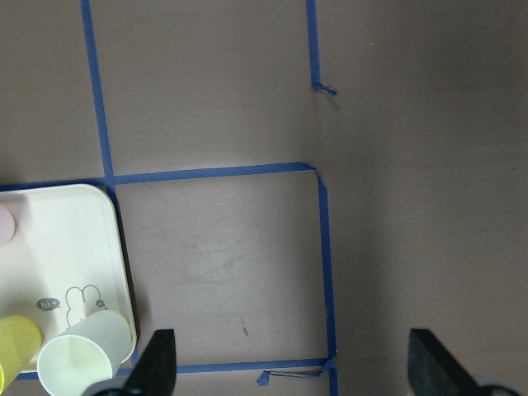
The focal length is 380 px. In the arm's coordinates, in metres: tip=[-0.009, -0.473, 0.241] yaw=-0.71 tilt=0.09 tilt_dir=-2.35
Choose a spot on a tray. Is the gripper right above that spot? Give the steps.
Tray: pixel (63, 274)
Spot straight below the gripper: (279, 208)
Gap right in the picture: about -0.237 m
Gap up in the picture: about -0.071 m
Picture right, in the arm's axes = (cos(yaw), sin(yaw)) = (cos(-0.71), sin(-0.71)) = (0.758, -0.652)
Picture up, in the arm's axes = (-sin(yaw), cos(yaw)) = (0.652, 0.758)
Move = gap right * picture right + gap up * picture up = -0.237 * (0.758, -0.652) + (-0.071) * (0.652, 0.758) = (-0.226, 0.101) m
Goal = tip + move = (-0.009, -0.473) + (-0.226, 0.101) = (-0.235, -0.372) m
Distance to move = sqrt((-0.226)^2 + 0.101^2) = 0.248 m
Lined up (within 0.02 m)? 0.248 >= 0.02, so no
